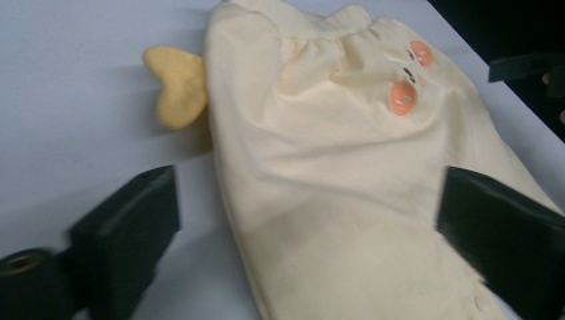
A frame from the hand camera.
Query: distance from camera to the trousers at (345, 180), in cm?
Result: 17.6 centimeters
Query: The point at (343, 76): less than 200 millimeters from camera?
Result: no
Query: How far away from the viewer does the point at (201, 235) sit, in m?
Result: 0.135 meters
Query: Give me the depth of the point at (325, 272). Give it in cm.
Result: 14.1 centimeters
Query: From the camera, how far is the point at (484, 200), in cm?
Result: 7.5 centimeters
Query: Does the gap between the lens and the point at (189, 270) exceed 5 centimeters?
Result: yes
